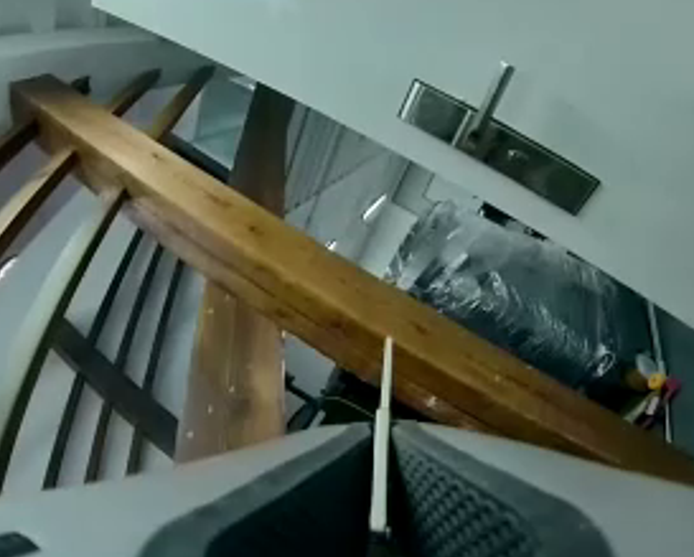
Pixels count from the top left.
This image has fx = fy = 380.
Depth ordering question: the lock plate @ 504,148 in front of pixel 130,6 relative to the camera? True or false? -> true
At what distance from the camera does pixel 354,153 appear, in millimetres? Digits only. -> 3931
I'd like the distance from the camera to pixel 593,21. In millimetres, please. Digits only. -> 405
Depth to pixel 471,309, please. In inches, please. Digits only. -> 49.8
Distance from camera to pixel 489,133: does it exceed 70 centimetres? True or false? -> false
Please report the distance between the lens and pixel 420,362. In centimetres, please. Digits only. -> 75.4
